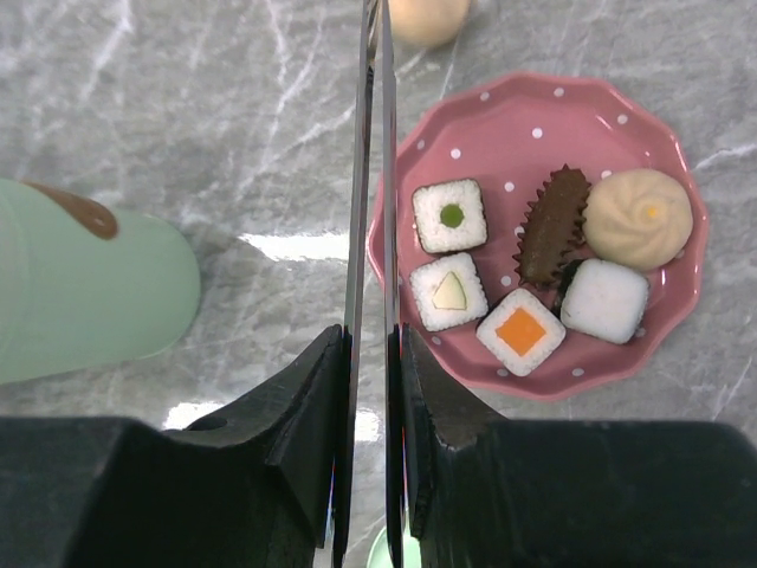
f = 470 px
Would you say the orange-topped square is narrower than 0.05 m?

Yep

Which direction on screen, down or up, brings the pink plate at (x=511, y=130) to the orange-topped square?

down

